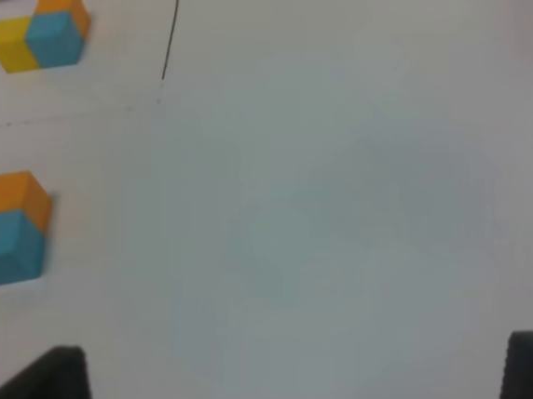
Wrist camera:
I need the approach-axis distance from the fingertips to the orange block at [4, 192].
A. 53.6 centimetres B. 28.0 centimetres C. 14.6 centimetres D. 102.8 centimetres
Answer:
B
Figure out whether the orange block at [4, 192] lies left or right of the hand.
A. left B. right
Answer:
A
